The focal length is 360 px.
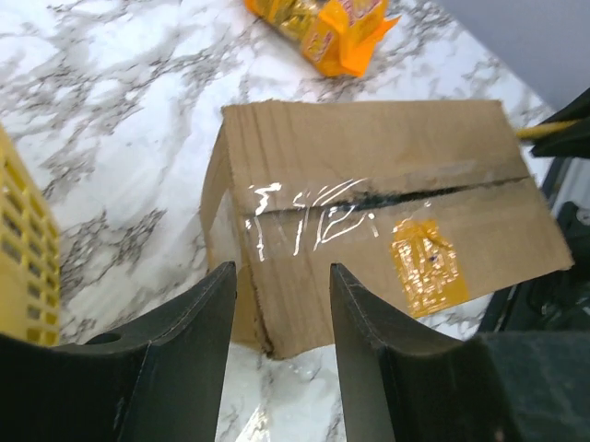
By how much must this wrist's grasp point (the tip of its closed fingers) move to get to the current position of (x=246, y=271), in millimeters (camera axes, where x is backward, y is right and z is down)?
(-55, -22, 7)

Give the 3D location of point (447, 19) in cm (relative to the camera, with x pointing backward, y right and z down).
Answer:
(-59.3, 24.9, -34.2)

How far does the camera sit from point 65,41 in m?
0.389

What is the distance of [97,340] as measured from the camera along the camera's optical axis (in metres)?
0.073

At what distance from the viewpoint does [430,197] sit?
255mm

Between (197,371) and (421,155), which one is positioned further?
(421,155)

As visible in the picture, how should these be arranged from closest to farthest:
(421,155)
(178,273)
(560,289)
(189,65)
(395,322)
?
(395,322) < (421,155) < (178,273) < (189,65) < (560,289)

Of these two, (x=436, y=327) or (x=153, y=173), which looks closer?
(x=153, y=173)

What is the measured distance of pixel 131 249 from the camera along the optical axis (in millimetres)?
354

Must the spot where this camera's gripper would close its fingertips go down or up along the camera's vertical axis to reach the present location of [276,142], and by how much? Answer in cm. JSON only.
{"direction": "up", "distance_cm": 7.2}

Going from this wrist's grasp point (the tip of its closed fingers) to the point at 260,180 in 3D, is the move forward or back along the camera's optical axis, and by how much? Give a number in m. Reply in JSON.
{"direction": "forward", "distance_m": 0.071}

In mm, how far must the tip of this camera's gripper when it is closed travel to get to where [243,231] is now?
65

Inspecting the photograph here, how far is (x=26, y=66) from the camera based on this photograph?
0.370 metres

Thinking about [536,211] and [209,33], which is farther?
[209,33]

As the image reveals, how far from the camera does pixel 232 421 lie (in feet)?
1.115

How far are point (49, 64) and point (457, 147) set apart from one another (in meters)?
0.414

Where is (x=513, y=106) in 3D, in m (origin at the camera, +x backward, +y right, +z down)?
(-0.586, 0.355, -0.195)

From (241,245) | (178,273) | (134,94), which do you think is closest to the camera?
(241,245)

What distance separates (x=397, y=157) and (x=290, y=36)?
0.288 metres

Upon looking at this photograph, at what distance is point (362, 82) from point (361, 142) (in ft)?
0.956

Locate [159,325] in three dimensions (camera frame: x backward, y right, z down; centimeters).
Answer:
(-8.4, -3.2, 2.3)

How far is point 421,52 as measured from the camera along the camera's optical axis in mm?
553

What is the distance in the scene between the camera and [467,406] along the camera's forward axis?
0.115 ft

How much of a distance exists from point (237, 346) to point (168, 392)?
0.305 metres

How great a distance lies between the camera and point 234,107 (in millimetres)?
229

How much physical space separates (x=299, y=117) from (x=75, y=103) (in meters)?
0.276

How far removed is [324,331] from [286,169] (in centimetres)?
10.1
